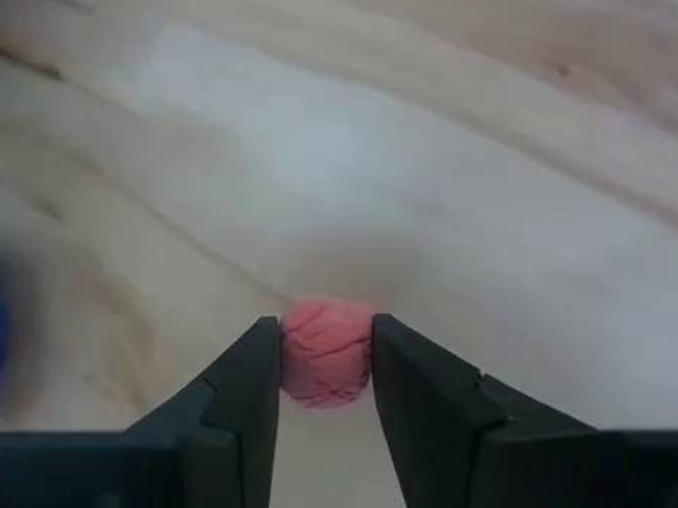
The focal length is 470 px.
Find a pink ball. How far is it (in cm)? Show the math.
Location: (325, 322)
Edges: (327, 298), (327, 408)
Size in the image = 408 - 298 = 110 px
True size ≈ 2.4 cm
Depth = focal length * true size / size in the image = 470 * 2.4 / 110 = 10.3 cm
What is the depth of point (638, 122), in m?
0.11
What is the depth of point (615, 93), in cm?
11.1
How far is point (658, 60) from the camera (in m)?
0.11
